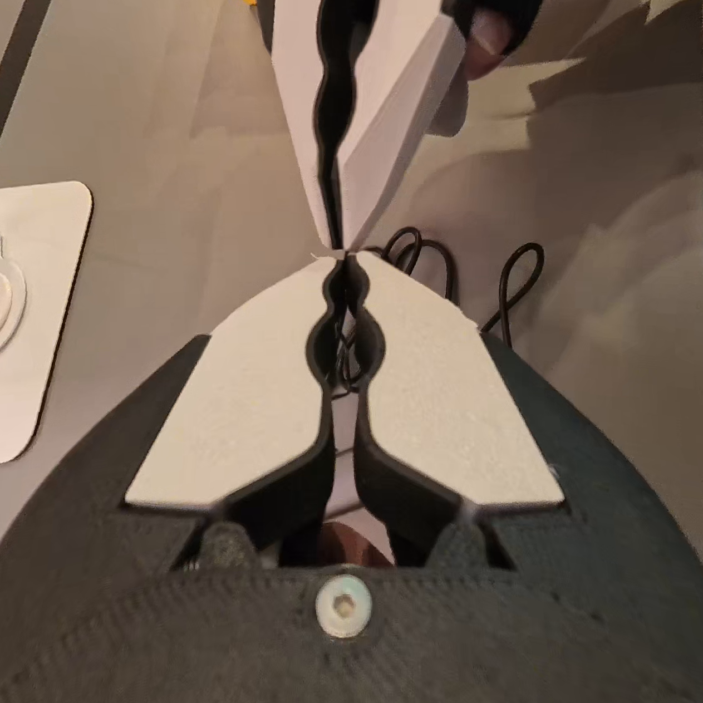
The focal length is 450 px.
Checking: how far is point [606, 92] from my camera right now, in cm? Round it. roughly 23 cm
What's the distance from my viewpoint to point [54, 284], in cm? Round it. roughly 35 cm
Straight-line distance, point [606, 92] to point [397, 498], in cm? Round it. roughly 27 cm
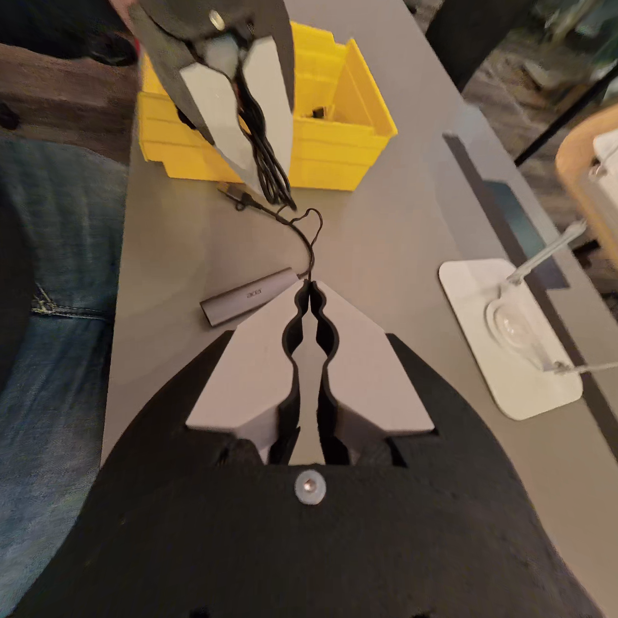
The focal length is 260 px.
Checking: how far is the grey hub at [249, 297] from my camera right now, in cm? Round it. roughly 28 cm
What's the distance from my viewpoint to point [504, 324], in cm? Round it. roughly 37 cm
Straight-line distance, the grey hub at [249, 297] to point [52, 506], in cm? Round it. roughly 24 cm
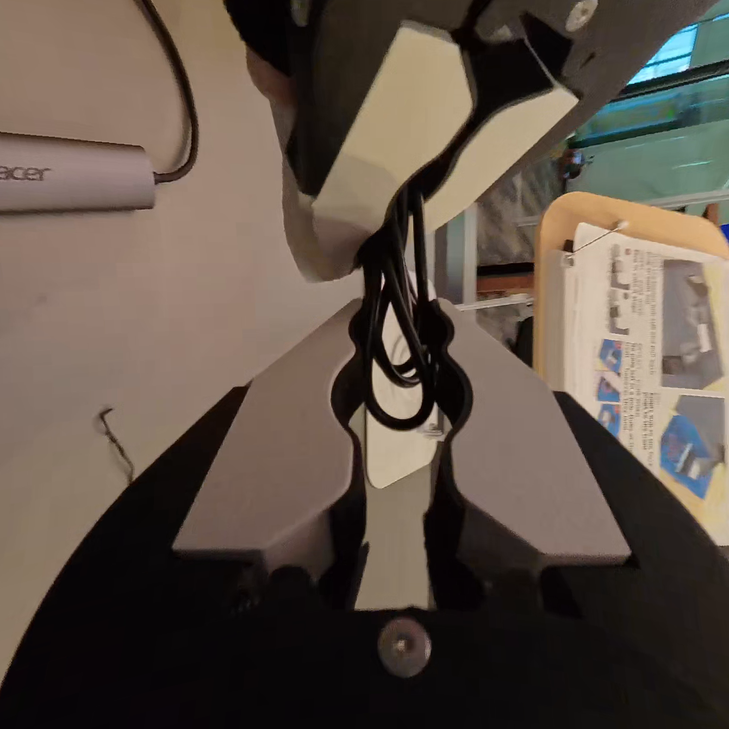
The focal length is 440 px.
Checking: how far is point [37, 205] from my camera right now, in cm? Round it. roughly 18 cm
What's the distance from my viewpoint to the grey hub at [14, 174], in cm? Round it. roughly 17 cm
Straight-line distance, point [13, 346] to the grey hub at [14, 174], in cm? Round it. roughly 7 cm
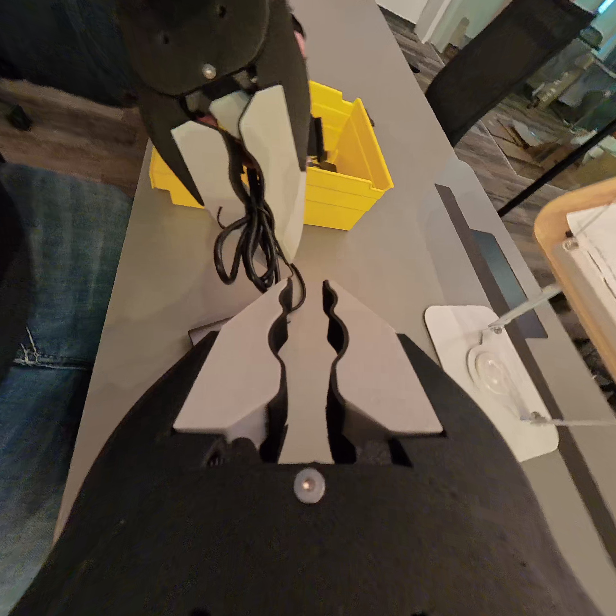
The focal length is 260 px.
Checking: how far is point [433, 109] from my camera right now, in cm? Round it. roughly 112 cm
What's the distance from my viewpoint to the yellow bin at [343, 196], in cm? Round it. roughly 35 cm
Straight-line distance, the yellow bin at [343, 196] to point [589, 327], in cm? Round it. roughly 30 cm
